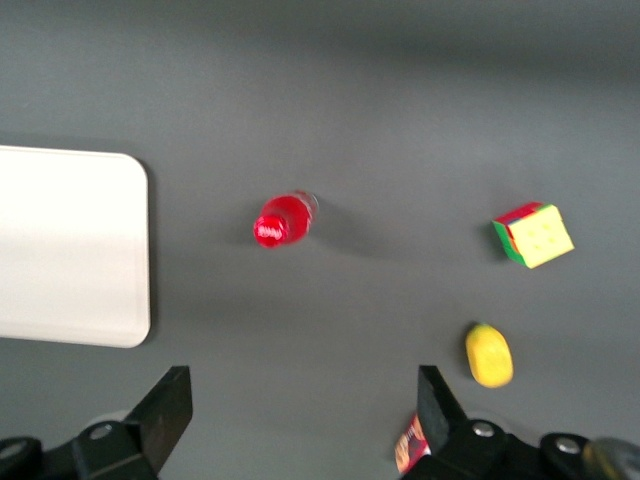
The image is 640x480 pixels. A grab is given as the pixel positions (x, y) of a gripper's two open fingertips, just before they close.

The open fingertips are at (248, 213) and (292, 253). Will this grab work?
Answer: Yes

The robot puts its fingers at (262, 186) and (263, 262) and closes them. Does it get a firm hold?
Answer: Yes

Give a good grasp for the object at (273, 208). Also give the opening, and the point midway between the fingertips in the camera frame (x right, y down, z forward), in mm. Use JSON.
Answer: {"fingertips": [[240, 222], [318, 221]], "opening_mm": 73, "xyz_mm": [-42, -17, 359]}

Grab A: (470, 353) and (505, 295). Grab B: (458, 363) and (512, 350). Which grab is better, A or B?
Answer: B

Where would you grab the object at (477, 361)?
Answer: [[459, 356], [511, 347]]

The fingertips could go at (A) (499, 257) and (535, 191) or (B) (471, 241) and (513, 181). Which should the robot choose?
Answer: A

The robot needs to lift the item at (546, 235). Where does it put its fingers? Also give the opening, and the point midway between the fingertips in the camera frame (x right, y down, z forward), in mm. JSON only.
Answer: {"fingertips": [[509, 263], [549, 202]], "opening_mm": 87, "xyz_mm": [248, -8, 465]}

